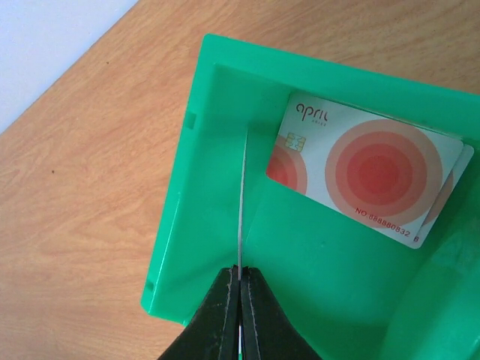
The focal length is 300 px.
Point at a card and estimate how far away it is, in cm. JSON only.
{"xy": [379, 169], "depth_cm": 14.6}
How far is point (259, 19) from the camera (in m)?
0.187
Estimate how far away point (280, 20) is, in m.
0.180
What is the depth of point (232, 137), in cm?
14.4
